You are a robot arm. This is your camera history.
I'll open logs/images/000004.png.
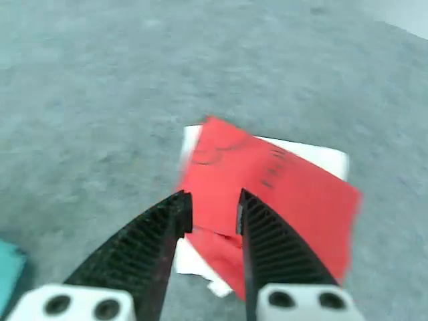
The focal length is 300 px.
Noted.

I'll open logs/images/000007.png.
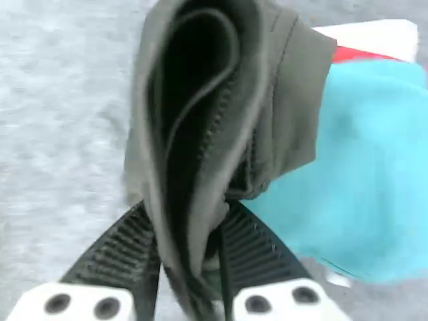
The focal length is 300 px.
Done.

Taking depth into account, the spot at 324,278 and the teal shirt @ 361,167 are 12.5cm apart.
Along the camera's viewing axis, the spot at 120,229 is 10.1cm out.
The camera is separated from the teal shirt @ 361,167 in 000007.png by 19.4cm.
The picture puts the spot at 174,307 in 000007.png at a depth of 27.4cm.
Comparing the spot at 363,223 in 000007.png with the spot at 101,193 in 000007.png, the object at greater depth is the spot at 101,193 in 000007.png.
